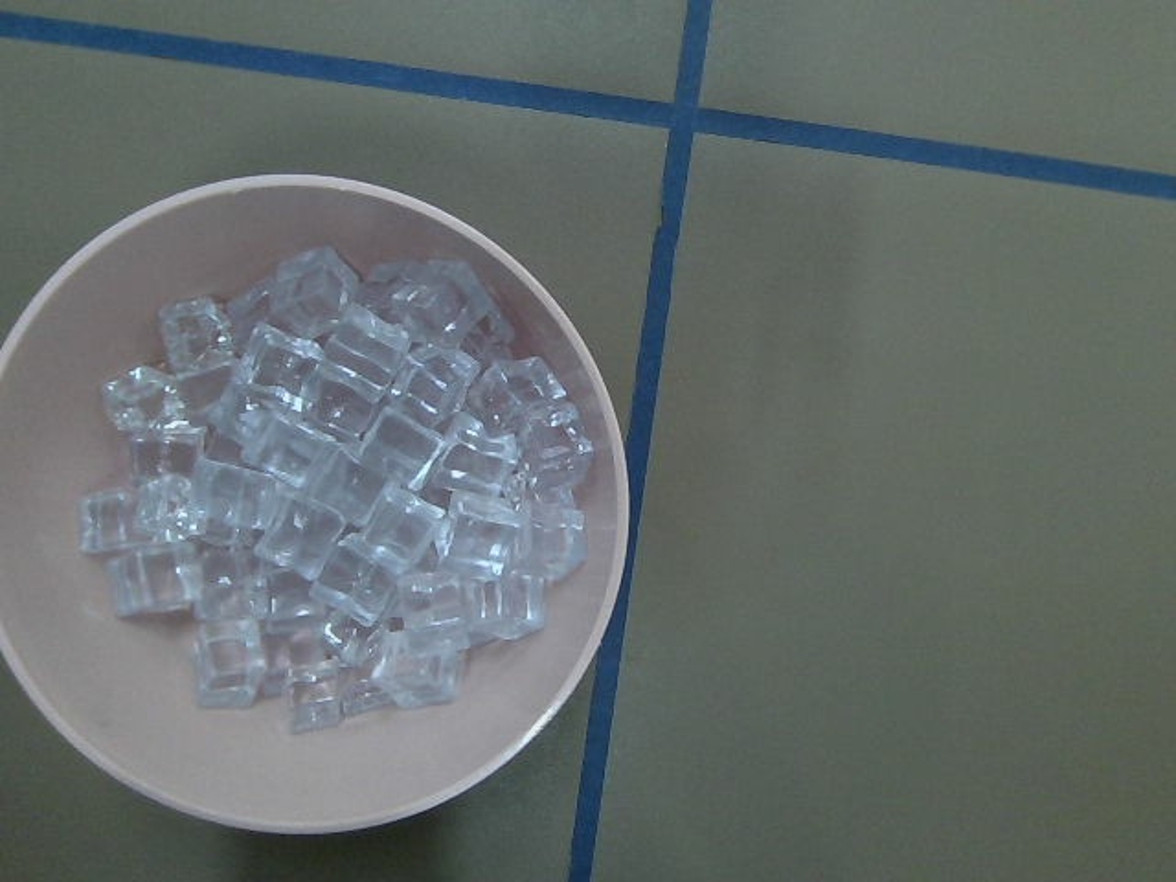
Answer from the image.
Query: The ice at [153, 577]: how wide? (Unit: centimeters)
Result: 3.1cm.
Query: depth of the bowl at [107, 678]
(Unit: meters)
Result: 0.286m.
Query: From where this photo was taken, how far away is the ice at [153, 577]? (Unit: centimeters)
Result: 30.4cm.
